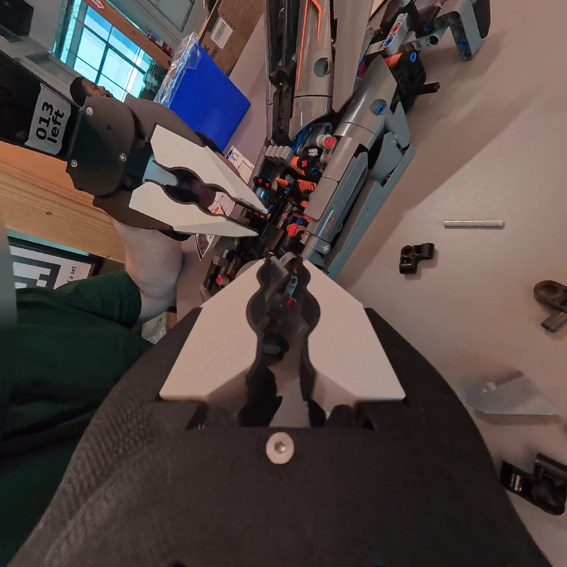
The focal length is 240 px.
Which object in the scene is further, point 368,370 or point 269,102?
point 269,102

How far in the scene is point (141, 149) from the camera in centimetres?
18.2

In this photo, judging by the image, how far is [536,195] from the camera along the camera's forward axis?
0.105 metres

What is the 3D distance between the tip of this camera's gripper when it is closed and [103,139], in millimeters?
167

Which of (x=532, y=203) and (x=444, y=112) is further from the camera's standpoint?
(x=444, y=112)

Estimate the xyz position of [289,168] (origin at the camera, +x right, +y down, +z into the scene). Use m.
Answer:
(0.005, -0.089, 0.184)

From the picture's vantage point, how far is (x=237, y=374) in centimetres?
6.8

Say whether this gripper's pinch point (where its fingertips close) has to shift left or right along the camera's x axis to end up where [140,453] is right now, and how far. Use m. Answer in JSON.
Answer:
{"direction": "left", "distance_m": 0.031}

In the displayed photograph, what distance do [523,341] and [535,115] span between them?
0.354ft

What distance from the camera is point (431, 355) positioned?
11.6cm

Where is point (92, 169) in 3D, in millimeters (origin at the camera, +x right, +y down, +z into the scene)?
(-147, -88, 184)

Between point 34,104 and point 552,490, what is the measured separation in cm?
30.7

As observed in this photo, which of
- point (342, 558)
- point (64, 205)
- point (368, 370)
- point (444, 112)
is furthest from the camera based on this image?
point (64, 205)

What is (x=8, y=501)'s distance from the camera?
197 mm

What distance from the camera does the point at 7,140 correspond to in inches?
5.58

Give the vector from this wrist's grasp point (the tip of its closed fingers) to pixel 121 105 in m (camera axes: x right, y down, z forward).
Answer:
(-0.118, -0.114, 0.021)

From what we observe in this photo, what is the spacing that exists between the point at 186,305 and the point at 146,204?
204mm

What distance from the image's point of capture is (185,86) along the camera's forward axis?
1.176 feet

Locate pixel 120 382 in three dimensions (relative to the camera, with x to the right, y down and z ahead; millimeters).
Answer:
(-46, 28, 67)

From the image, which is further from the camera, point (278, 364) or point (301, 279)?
point (278, 364)

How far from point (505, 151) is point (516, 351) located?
0.319 feet

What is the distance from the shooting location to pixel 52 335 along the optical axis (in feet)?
0.973

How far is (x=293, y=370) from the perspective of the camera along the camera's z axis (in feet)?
0.573

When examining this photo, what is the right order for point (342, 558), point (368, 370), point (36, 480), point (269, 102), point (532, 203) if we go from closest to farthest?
point (342, 558) → point (368, 370) → point (532, 203) → point (269, 102) → point (36, 480)

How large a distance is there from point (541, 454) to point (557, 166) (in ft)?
0.376

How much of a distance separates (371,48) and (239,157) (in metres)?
0.265

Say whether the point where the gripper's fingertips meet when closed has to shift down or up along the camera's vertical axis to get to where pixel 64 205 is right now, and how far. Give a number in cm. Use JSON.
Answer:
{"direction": "up", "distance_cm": 17.7}
